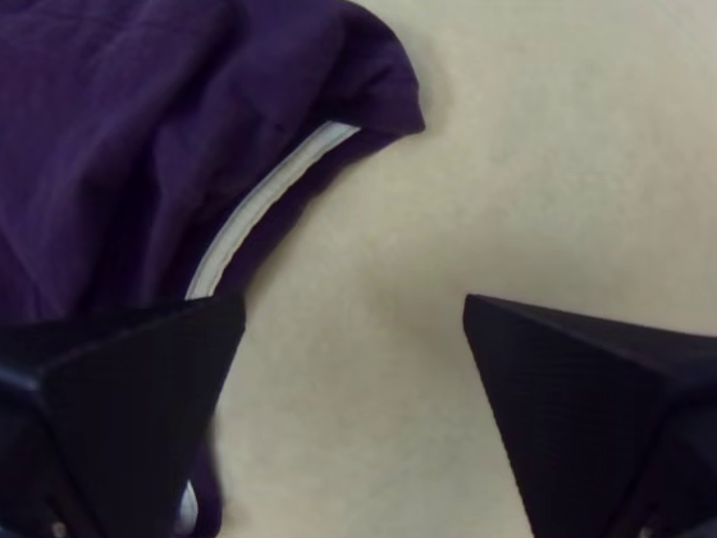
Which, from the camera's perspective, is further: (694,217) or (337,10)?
(694,217)

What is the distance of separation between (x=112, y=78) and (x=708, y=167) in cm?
27.9

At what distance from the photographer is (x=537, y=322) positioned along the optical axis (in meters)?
0.082

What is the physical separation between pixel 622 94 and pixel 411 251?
0.425 ft

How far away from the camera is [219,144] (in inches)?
4.96

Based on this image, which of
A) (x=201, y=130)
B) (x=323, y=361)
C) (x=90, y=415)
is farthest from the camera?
(x=323, y=361)

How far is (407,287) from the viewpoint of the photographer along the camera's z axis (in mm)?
161

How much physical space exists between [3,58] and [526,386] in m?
0.217

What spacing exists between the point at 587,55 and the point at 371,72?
112 millimetres

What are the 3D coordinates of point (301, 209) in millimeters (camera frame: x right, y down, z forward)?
(-21, -21, 157)

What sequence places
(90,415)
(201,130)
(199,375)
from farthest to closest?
1. (201,130)
2. (199,375)
3. (90,415)

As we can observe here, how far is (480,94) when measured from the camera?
163 millimetres

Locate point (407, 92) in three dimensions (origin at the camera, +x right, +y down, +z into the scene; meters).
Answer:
(0.018, -0.063, 0.149)

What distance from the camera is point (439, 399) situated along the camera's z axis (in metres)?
0.163

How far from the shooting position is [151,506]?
0.072 metres

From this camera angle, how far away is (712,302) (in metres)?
0.176

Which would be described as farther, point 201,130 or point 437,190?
point 437,190

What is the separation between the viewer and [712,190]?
17.6 centimetres

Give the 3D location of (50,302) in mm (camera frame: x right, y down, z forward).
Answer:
(-106, 17, 126)

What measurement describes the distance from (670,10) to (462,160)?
0.175 metres

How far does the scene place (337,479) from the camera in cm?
16.0

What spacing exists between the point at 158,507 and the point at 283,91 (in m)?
0.118
